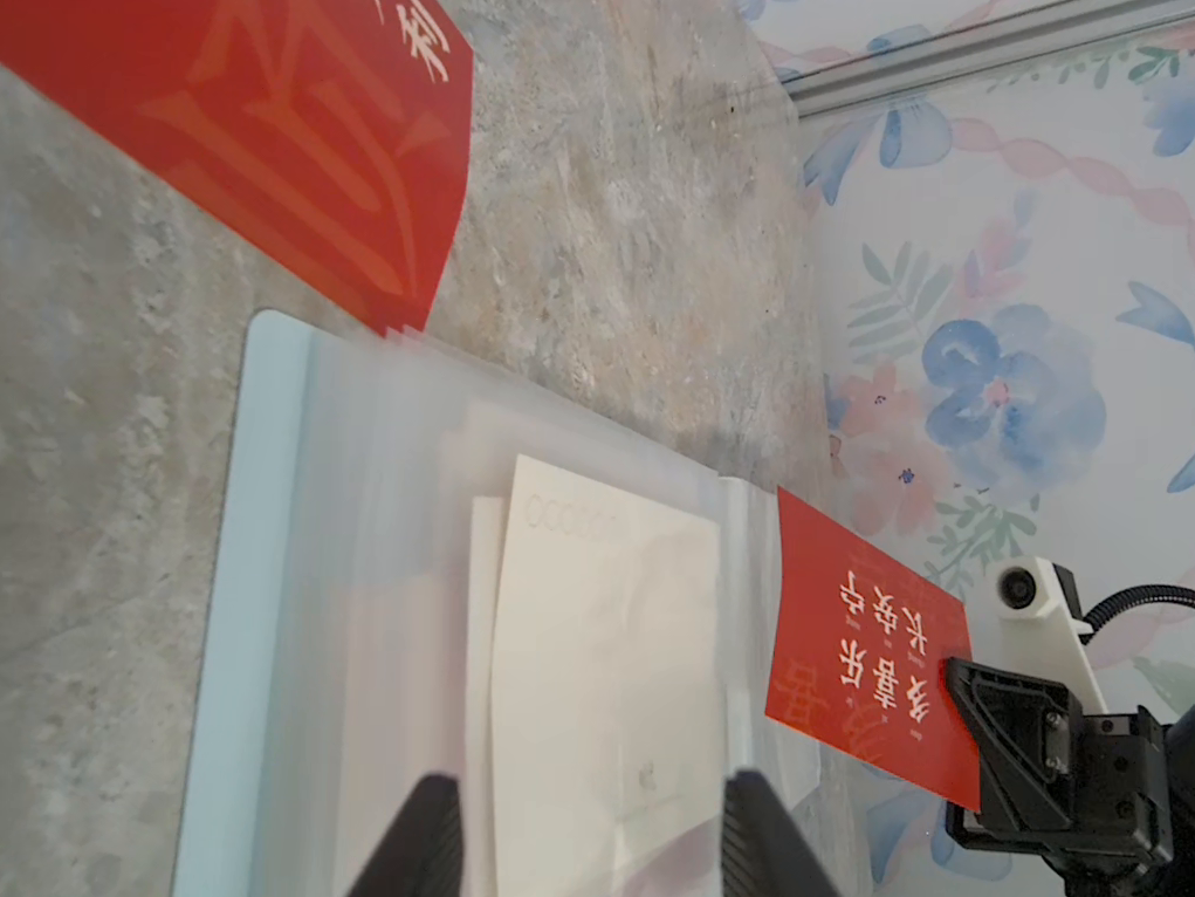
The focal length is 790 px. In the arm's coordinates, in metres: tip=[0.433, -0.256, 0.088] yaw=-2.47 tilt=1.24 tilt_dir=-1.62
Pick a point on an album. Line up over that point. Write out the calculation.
Album: at (267, 613)
Going straight down, the gripper lands at: (196, 760)
Offset right in the picture ≈ 0.010 m
Offset up in the picture ≈ 0.021 m
Picture right, in the arm's axes = (cos(yaw), sin(yaw)) = (cos(-2.47), sin(-2.47)) = (-0.783, -0.622)
Picture up, in the arm's axes = (-sin(yaw), cos(yaw)) = (0.622, -0.783)
Move = offset right * picture right + offset up * picture up = 0.010 * (-0.783, -0.622) + 0.021 * (0.622, -0.783) = (0.005, -0.023) m
New position = tip + move = (0.433, -0.256) + (0.005, -0.023) = (0.438, -0.279) m
Distance to move = sqrt(0.005^2 + (-0.023)^2) = 0.024 m
Lined up before the move (within 0.02 m)? 0.024 >= 0.02, so no
